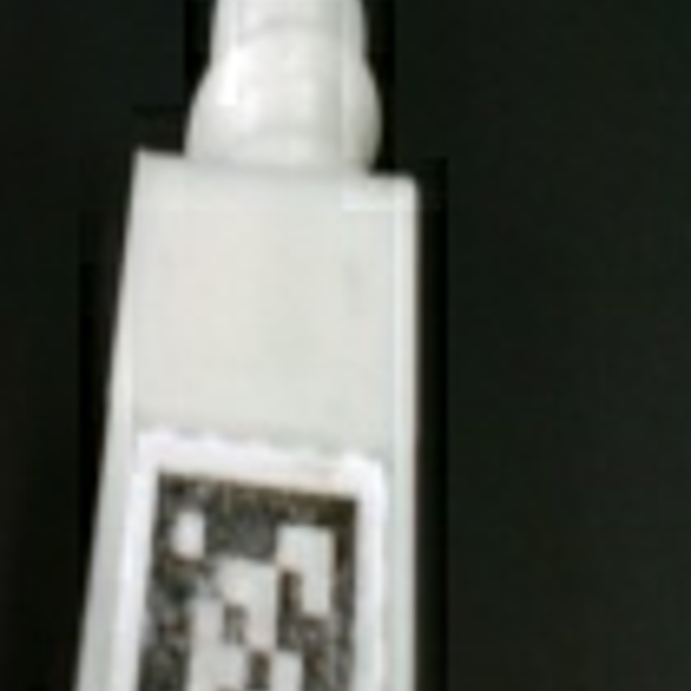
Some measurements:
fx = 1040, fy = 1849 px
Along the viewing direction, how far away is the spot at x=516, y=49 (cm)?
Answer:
about 16.4cm
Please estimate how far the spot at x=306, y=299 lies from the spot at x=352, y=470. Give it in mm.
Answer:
about 13mm
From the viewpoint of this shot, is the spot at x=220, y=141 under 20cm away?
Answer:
yes
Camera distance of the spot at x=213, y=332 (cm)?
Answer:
about 10.6cm
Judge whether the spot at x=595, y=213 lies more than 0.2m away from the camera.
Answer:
no
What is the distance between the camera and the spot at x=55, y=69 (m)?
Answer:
about 0.157m
